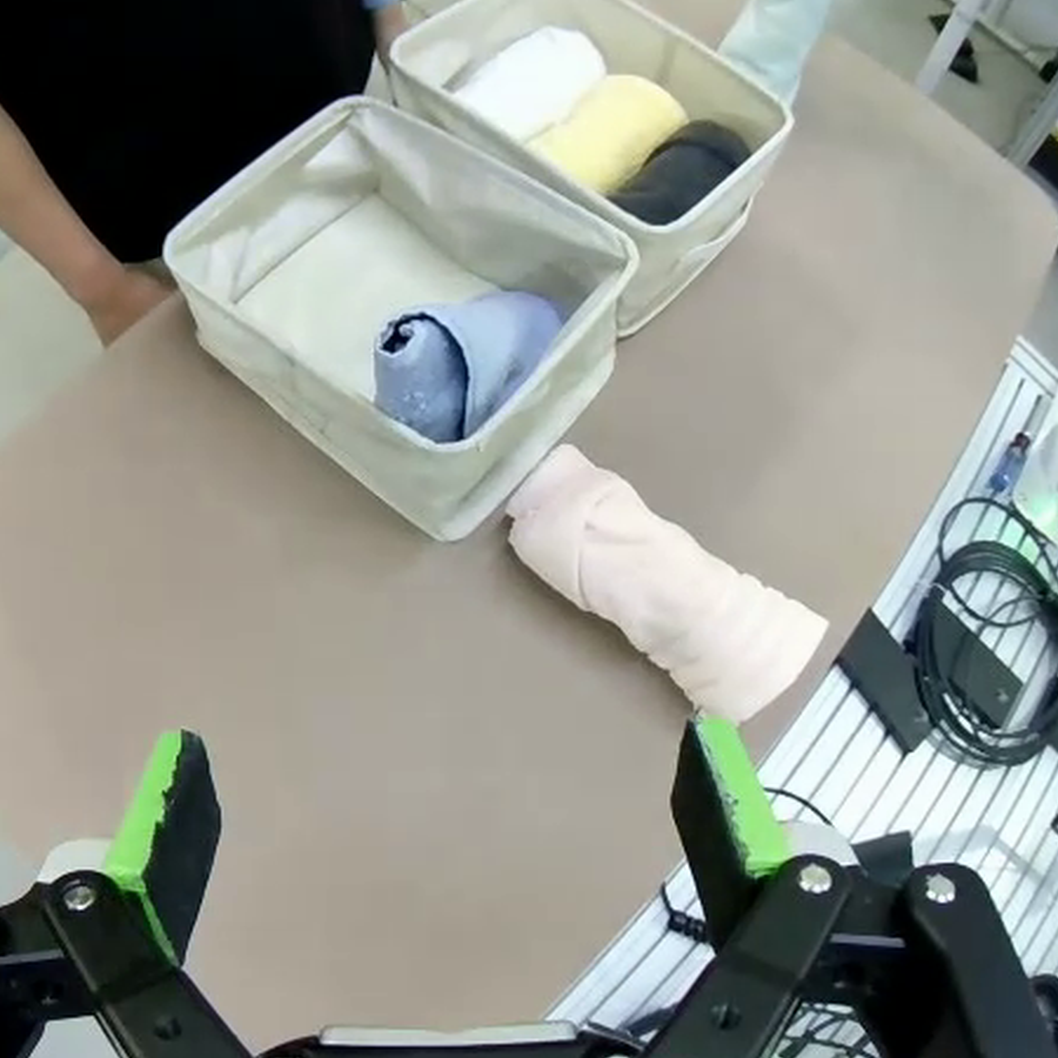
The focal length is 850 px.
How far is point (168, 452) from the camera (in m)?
0.638
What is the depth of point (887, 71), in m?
0.822
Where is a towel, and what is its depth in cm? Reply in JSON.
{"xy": [732, 638], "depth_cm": 51.5}
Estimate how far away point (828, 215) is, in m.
0.731
